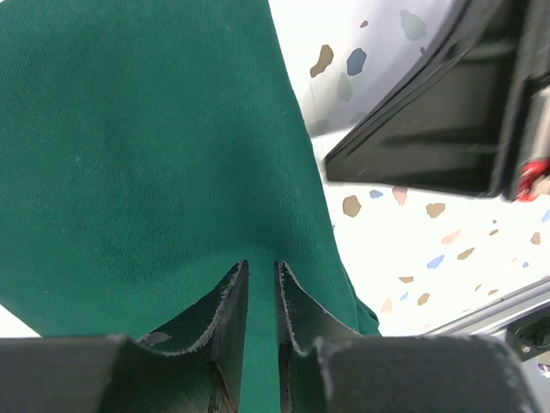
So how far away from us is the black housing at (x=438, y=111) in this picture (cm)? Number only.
14.7

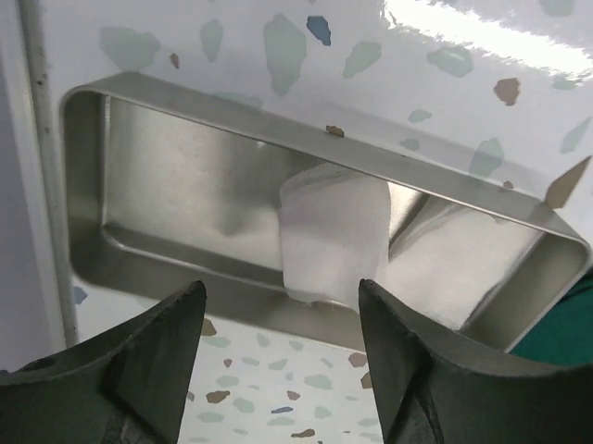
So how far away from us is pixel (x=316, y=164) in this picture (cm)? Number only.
15.0

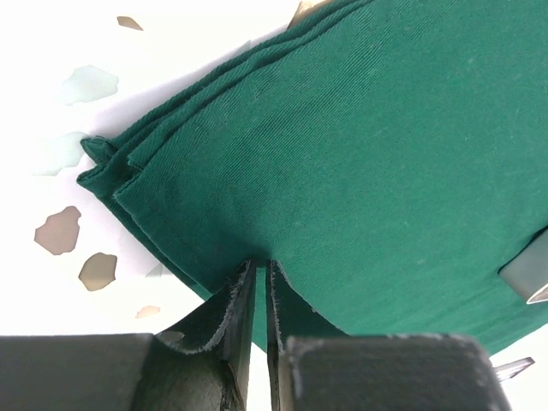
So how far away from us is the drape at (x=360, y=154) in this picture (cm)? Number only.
12.8

